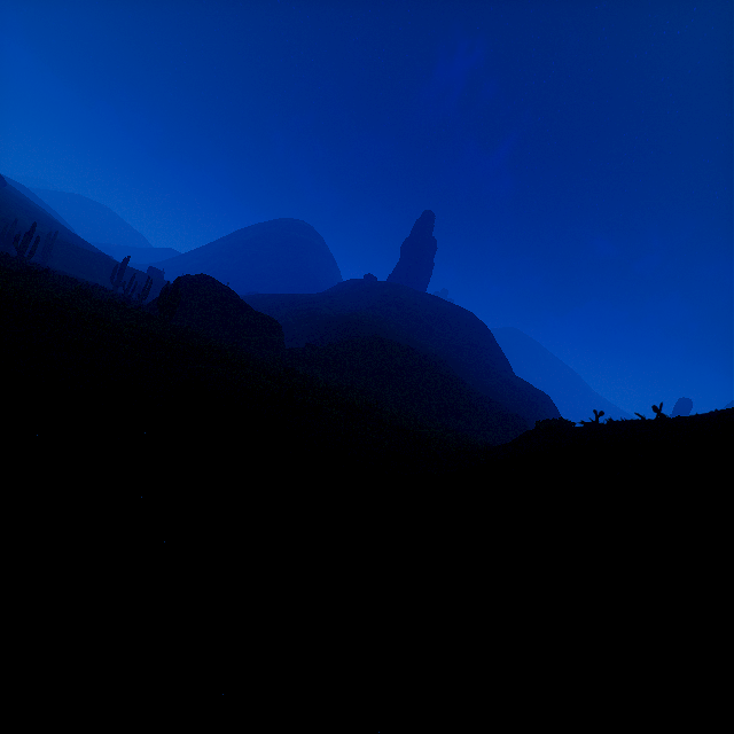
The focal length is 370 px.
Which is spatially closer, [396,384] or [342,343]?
[396,384]

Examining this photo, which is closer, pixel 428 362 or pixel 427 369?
pixel 427 369

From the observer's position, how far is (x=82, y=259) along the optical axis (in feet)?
198

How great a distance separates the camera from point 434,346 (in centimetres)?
6122

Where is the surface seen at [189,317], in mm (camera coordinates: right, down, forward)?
(-14771, -4159, 30594)

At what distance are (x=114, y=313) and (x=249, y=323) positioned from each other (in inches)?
576

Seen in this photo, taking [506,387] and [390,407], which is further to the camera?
[506,387]

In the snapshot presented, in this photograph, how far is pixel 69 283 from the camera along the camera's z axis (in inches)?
1078

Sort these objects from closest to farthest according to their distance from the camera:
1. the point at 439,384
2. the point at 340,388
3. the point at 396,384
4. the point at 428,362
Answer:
the point at 340,388 < the point at 396,384 < the point at 439,384 < the point at 428,362

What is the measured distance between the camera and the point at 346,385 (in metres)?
25.9

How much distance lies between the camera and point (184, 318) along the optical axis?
1204 inches

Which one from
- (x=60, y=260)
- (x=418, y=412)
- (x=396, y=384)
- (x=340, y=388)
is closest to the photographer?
(x=340, y=388)

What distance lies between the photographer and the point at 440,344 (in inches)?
2510

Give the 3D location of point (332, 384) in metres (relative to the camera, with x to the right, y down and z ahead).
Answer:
(-2.43, 1.24, 25.55)

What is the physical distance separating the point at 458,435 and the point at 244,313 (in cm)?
2039

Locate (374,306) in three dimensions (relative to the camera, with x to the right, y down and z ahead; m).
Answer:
(1.42, -11.43, 69.69)

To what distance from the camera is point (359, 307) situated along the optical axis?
2886 inches

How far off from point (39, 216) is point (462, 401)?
3477 inches

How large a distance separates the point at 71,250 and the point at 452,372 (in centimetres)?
6352

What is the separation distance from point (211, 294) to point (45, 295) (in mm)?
18255

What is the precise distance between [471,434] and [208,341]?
73.4 feet

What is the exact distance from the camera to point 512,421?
136ft

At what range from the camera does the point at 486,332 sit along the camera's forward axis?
256ft
